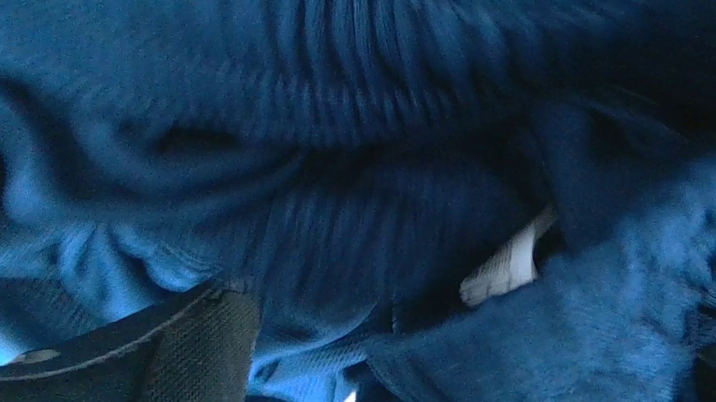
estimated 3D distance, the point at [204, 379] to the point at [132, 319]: 2 cm
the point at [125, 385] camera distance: 8 cm
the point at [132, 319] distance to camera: 10 cm
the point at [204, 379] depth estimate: 11 cm
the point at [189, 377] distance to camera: 10 cm
